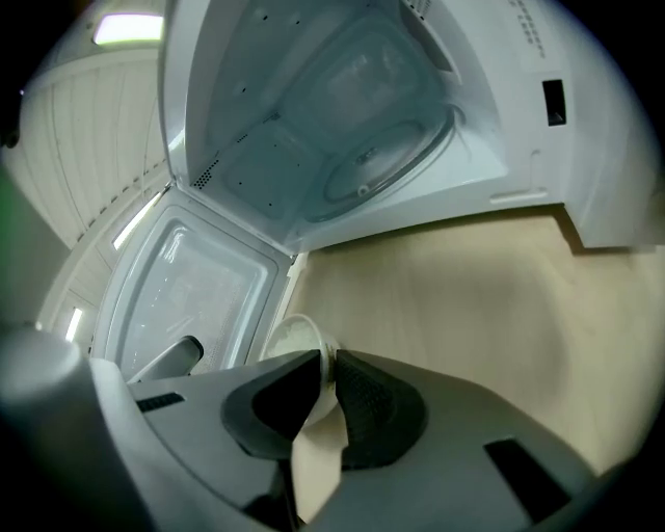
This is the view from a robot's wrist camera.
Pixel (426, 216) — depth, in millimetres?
112 millimetres or so.

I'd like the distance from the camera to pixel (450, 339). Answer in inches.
That's 3.5 inches.

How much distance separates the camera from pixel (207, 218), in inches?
It's roughly 7.5 inches from the lens.

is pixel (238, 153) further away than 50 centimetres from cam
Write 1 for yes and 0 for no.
0

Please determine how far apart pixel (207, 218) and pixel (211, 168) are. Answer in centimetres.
About 8.1 centimetres apart.

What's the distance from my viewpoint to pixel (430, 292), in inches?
I'd say 4.5 inches.

